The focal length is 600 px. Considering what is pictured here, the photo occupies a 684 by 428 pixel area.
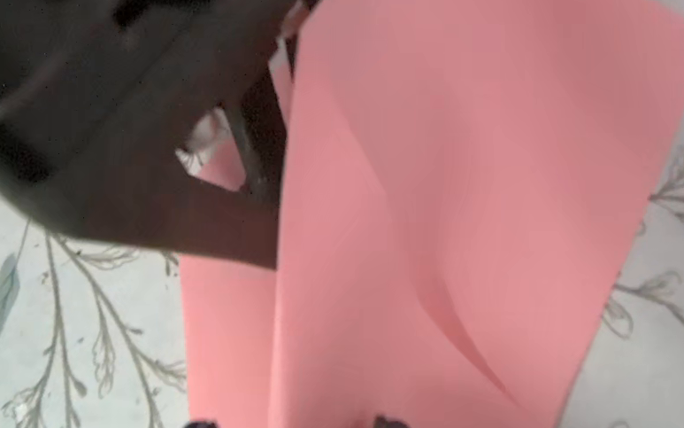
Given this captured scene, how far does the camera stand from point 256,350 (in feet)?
0.448

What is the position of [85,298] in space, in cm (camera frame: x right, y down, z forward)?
(-6.4, 1.9, 14.7)

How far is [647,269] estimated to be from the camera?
134 mm

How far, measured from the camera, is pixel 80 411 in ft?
0.449

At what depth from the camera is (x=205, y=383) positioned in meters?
0.135

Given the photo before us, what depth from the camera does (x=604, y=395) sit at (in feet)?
0.414

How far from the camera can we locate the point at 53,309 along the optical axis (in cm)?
14.7

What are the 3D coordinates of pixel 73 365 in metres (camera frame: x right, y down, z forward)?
(-0.063, 0.032, 0.141)

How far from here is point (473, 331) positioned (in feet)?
0.433

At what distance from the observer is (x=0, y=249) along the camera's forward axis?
155 millimetres

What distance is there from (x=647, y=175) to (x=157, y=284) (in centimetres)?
11.7

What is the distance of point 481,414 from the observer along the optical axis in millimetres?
124

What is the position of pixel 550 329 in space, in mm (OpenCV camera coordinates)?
(42, 21, 131)
